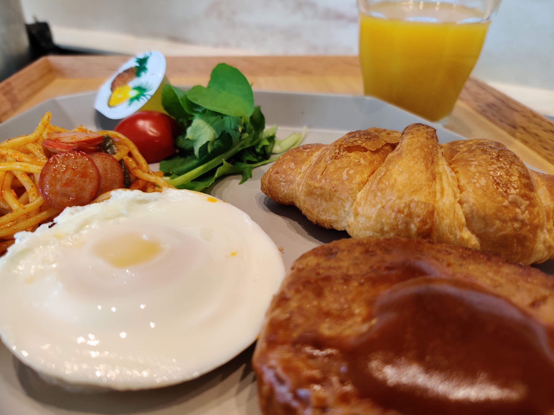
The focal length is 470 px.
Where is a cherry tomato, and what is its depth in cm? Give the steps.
Location: (151, 134)
Opposite edges: (123, 119), (174, 149)
Size in the image = √((174 - 123)² + (149 - 119)²) = 59 px
Actual size ≈ 2.8 cm
Depth = focal length · actual size / size in the image = 470 · 2.8 / 59 = 22.3 cm
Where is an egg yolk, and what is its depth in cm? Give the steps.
Location: (127, 250)
Opposite edges: (94, 251), (163, 248)
Size in the image = √((163 - 94)² + (251 - 248)²) = 69 px
Actual size ≈ 2.1 cm
Depth = focal length · actual size / size in the image = 470 · 2.1 / 69 = 14.3 cm
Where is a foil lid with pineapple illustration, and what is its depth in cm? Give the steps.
Location: (132, 86)
Opposite edges: (102, 113), (163, 56)
Size in the image = √((163 - 102)² + (113 - 56)²) = 83 px
Actual size ≈ 4.3 cm
Depth = focal length · actual size / size in the image = 470 · 4.3 / 83 = 24.3 cm
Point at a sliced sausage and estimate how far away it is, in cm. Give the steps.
Location: (69, 180)
Opposite edges: (40, 192), (97, 167)
Size in the image = √((97 - 40)² + (192 - 167)²) = 62 px
Actual size ≈ 2.3 cm
Depth = focal length · actual size / size in the image = 470 · 2.3 / 62 = 17.4 cm
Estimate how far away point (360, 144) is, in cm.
17.1
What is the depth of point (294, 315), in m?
0.125
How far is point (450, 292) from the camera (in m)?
0.123
